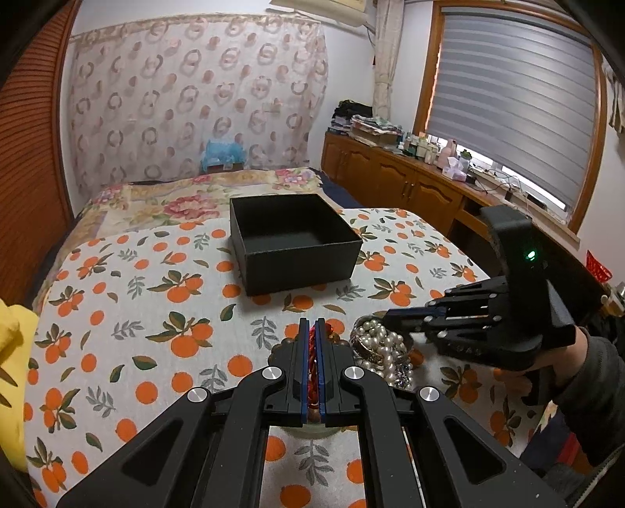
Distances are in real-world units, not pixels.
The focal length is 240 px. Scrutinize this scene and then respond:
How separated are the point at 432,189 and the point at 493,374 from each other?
4.489 ft

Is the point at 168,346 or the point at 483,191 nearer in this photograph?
the point at 168,346

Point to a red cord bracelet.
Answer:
[311,360]

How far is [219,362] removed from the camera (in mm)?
181

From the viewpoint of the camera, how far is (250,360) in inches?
7.46

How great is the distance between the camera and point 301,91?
1736mm

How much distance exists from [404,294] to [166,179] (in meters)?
2.118

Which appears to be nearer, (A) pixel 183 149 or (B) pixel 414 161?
(B) pixel 414 161

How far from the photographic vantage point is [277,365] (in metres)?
0.087

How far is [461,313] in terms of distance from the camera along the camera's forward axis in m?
0.202

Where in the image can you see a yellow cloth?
[9, 371]

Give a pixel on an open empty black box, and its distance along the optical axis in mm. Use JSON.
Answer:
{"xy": [291, 239], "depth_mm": 342}

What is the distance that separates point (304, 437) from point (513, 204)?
5.571 feet

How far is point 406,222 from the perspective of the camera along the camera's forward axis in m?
0.462

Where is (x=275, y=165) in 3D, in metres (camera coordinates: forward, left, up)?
(2.086, 0.343, 0.931)

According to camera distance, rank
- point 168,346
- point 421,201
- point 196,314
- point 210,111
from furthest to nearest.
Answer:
1. point 210,111
2. point 421,201
3. point 196,314
4. point 168,346

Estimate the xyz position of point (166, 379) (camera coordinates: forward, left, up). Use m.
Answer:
(0.156, 0.121, -0.094)

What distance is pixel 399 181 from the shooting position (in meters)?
1.528

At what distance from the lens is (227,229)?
1.113ft

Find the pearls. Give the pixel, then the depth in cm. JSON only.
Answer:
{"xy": [380, 341], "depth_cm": 18.9}

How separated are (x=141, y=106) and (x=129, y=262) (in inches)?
75.50
